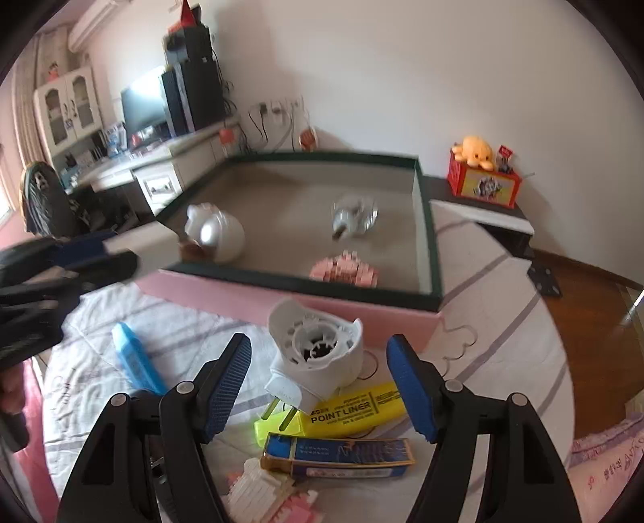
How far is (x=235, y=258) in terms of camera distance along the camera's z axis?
0.243m

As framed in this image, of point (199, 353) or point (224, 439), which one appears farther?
point (199, 353)

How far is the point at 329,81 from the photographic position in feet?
3.001

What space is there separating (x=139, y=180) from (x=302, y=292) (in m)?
1.222

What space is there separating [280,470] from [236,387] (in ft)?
0.189

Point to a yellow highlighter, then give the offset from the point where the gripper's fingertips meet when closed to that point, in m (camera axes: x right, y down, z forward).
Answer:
(354,410), offset (0.021, 0.042, -0.002)

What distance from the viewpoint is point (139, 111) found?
100.0cm

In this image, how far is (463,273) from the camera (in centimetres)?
20.8

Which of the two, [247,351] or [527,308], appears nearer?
[247,351]

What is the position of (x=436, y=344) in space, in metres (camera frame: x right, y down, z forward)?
(0.088, 0.051, 0.164)

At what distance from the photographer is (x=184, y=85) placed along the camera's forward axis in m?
0.729

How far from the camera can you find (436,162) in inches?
41.83

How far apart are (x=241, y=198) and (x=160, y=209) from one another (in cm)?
12.7

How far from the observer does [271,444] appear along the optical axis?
105 millimetres

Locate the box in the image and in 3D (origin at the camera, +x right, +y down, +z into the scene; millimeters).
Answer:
(428, 225), at (90, -41, 186)

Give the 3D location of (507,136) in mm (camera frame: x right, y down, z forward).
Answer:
(948, -690, 813)

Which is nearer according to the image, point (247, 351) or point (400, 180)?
point (247, 351)

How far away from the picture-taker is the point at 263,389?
0.504ft

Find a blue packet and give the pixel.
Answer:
(338,451)

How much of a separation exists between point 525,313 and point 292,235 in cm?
25.1
